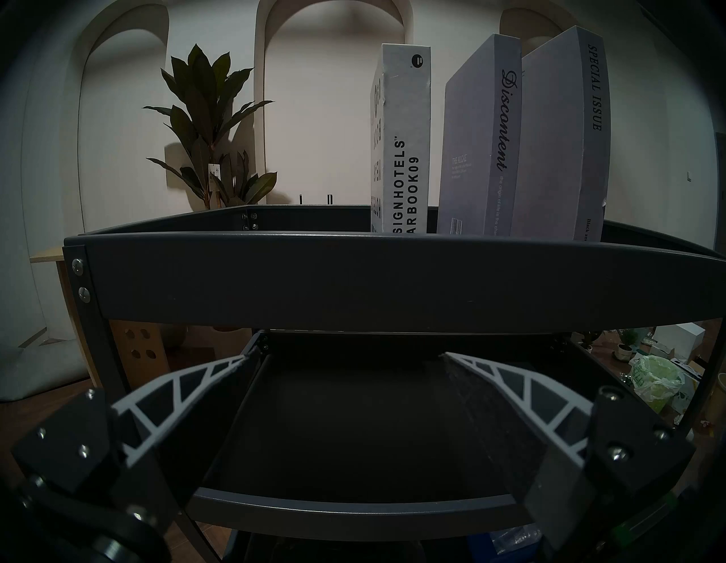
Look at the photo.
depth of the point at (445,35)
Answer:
122.4 cm
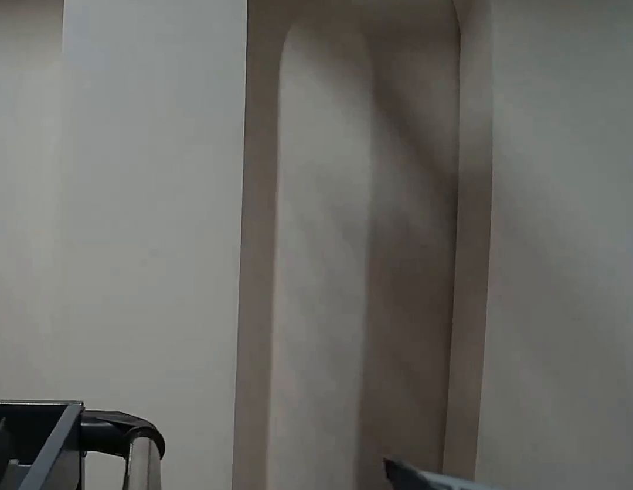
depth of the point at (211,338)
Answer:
151.7 cm
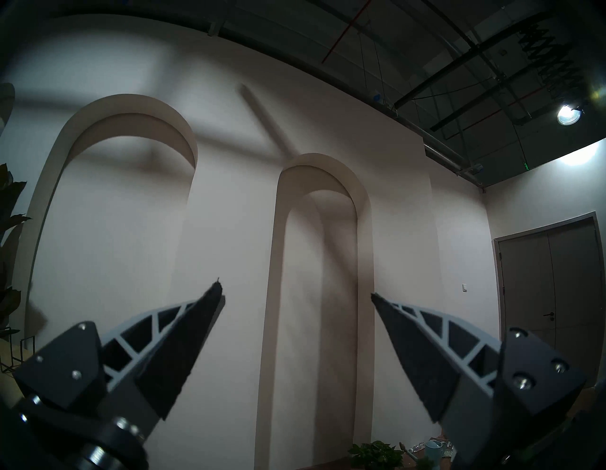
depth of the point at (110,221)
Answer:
115.1 cm
